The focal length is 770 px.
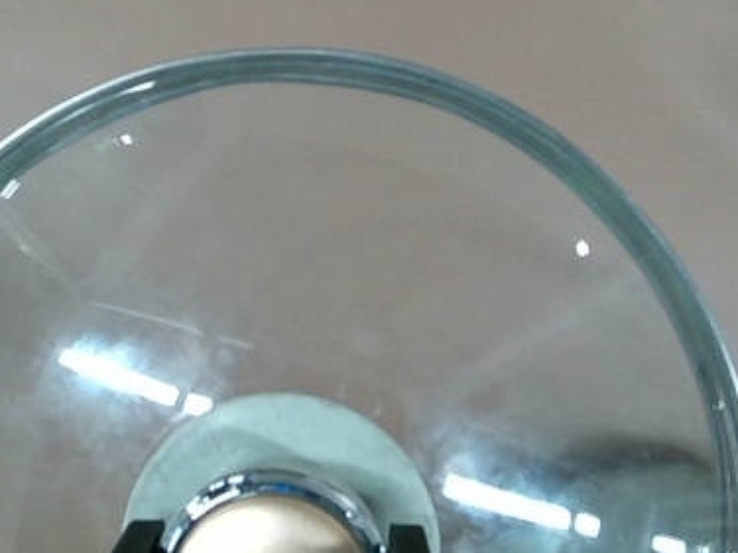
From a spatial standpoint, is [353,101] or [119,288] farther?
[353,101]

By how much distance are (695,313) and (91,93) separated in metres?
0.171

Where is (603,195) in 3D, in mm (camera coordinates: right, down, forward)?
(62, -21, 206)

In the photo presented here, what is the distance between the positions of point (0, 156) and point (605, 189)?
0.159 meters

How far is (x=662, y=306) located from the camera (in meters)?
0.207

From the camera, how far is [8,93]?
1.462ft

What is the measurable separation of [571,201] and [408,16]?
0.285m

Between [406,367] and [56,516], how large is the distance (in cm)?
11.8

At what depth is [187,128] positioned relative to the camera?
0.754 feet

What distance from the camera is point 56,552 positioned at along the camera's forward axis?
0.700 feet

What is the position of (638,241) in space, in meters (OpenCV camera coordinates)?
(0.071, -0.009, 0.206)

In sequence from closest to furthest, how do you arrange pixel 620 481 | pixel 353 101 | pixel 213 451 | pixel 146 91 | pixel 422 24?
pixel 213 451 → pixel 146 91 → pixel 620 481 → pixel 353 101 → pixel 422 24

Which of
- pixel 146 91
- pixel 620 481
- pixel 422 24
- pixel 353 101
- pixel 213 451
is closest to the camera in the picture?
pixel 213 451

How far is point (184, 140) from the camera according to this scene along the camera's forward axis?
0.754 ft

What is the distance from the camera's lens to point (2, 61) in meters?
0.445

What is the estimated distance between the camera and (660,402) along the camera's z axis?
0.746 ft

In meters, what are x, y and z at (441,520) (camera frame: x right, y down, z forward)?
(0.021, 0.071, 0.221)

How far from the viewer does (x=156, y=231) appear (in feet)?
0.744

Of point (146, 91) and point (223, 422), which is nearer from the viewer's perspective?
point (223, 422)

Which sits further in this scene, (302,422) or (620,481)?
(620,481)

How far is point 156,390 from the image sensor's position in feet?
0.722

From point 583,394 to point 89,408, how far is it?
0.151 m

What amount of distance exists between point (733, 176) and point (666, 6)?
10.9 cm
